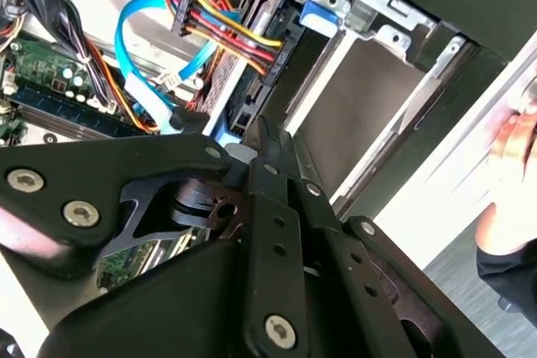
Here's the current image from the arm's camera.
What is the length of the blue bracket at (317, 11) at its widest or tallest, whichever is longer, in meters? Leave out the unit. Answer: 0.018
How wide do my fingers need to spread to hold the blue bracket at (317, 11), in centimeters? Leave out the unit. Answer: 1.1
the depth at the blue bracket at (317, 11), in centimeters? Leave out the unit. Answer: 16.9
